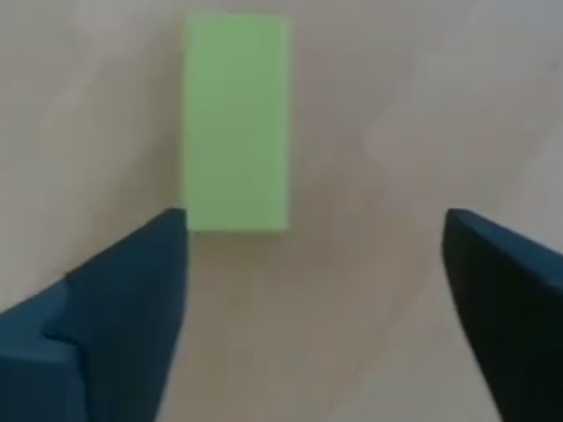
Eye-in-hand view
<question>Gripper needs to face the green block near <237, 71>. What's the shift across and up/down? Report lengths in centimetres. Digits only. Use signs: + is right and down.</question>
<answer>(-1.6, -2.1)</answer>
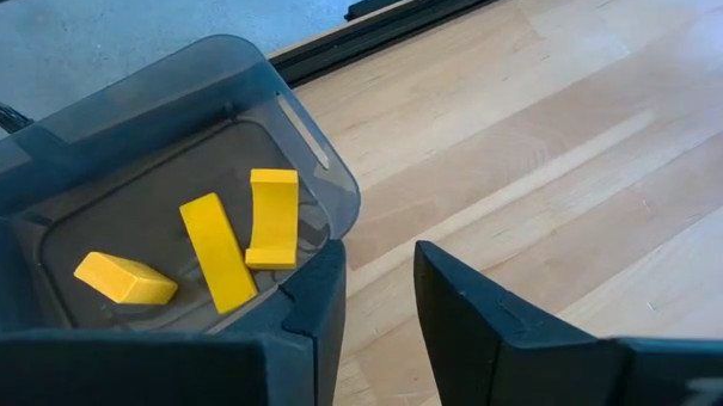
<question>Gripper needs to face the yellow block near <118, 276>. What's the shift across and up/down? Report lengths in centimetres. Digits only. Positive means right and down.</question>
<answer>(-12.5, +5.0)</answer>
